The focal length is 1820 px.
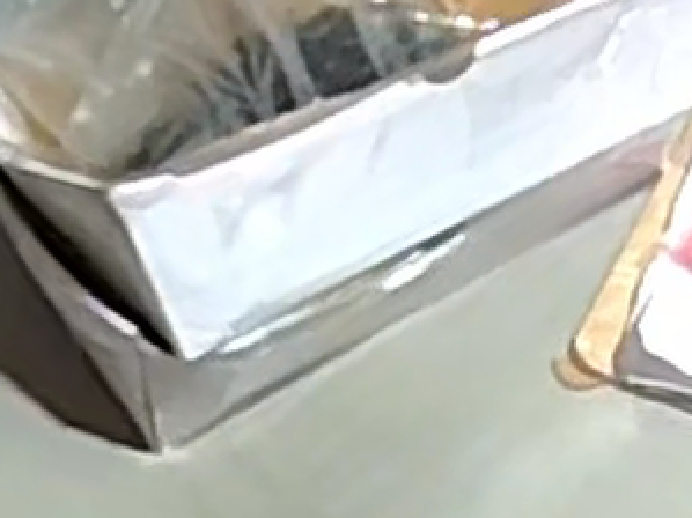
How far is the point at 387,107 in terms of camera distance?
571 mm

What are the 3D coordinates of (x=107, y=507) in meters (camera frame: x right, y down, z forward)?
(-0.080, 0.084, 0.627)

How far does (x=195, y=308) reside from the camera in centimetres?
58.5

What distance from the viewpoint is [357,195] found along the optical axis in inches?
23.16

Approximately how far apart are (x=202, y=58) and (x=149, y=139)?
1.39 inches

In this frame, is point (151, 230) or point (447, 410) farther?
point (447, 410)

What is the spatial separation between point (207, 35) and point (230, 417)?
0.445ft

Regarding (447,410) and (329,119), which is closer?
(329,119)

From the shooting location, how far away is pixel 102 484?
634mm

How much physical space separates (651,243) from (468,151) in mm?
107

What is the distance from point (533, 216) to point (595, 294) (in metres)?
0.041

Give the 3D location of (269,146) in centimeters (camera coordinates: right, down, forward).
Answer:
(-2.4, -3.5, 56.6)

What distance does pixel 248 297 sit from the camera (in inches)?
23.26

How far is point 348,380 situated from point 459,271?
0.205ft

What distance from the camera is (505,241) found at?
2.238 ft

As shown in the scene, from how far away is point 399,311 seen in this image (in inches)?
26.22

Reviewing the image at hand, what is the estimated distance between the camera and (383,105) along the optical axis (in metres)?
0.570

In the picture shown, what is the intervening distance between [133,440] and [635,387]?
0.177m

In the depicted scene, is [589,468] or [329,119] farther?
[589,468]

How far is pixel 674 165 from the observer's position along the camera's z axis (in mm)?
697

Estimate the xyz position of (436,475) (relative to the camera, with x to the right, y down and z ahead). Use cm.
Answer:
(3.1, 7.4, 62.1)
